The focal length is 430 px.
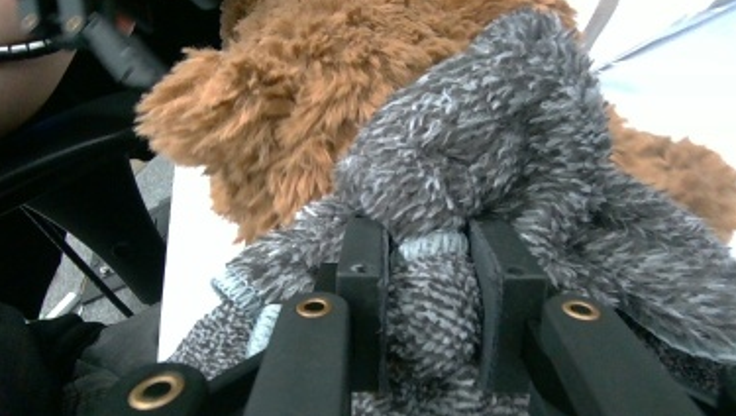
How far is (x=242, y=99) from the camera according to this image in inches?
6.20

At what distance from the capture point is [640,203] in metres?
0.101

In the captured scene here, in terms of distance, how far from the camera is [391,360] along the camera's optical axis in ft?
0.269

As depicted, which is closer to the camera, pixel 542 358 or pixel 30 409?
pixel 542 358

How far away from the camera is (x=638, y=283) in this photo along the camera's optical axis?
0.090m

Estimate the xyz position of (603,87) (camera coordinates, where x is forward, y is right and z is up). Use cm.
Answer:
(26.4, 14.9, 7.6)

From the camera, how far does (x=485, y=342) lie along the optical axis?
0.080 meters

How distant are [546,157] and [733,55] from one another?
9.49 inches

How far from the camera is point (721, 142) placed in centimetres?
21.2

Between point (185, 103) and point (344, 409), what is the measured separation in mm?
136

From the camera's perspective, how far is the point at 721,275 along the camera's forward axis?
87 millimetres

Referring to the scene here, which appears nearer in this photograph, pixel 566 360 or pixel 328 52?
pixel 566 360

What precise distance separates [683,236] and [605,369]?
5.7 centimetres

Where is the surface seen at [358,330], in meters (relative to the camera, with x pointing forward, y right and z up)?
(0.077, -0.002, -0.022)

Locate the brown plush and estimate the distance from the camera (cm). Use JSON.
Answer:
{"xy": [287, 81], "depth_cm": 16.1}

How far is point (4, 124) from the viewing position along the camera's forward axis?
1.247ft

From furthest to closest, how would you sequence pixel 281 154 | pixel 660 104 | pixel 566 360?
pixel 660 104, pixel 281 154, pixel 566 360

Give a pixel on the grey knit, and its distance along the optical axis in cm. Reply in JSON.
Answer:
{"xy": [434, 305], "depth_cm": 8.2}

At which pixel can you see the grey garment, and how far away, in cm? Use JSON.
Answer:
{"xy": [515, 140], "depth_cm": 9.6}

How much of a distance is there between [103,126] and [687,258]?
437 mm
